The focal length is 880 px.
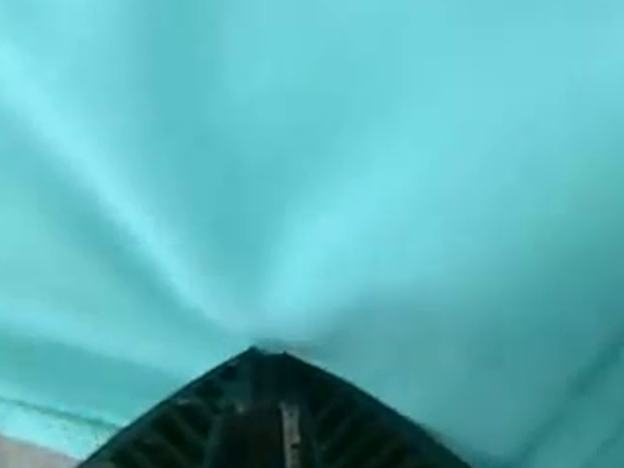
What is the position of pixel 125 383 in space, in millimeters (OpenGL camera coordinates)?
(-30, -24, -142)

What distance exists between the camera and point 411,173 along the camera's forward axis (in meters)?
0.12

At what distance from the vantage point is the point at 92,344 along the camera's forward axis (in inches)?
5.51

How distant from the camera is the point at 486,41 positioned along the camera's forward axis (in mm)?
112

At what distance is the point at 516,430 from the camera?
0.463 feet

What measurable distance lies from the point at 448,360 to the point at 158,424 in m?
0.05

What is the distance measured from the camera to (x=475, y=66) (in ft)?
0.37

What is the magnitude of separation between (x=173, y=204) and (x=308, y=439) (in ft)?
0.13

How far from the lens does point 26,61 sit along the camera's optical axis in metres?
0.12

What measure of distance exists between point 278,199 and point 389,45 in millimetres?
27

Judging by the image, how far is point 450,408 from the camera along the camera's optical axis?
141 millimetres

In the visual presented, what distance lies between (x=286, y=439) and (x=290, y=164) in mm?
39

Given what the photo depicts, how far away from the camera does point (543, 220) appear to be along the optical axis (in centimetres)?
12.1

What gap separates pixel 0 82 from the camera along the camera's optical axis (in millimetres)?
123

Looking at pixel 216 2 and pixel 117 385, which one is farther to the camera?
pixel 117 385

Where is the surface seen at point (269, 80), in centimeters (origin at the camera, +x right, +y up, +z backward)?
(-0.6, 2.0, -11.8)

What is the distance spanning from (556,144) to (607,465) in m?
0.06

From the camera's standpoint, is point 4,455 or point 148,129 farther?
point 4,455

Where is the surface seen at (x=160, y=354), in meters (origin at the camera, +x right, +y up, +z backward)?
(-0.024, -0.019, -0.138)
